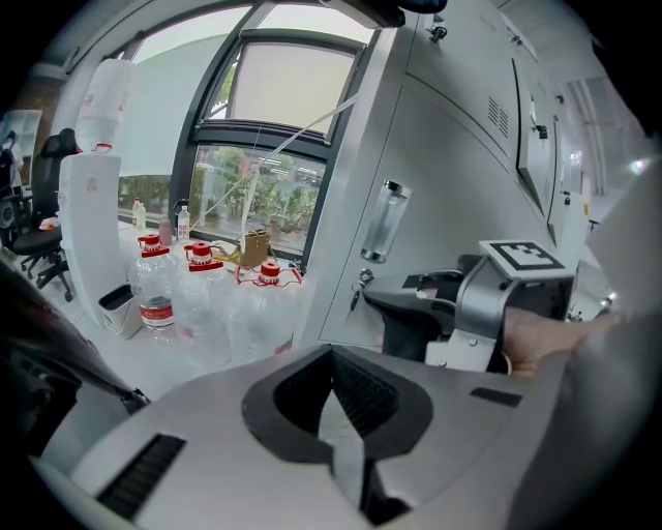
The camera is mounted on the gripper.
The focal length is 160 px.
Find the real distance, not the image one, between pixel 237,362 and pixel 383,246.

about 68.4 centimeters

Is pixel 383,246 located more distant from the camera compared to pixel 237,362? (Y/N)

N

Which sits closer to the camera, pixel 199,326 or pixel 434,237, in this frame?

pixel 434,237

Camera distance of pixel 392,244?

about 21.0 centimeters

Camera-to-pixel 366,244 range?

about 20.7 centimeters

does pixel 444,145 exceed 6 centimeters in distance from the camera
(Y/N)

Y

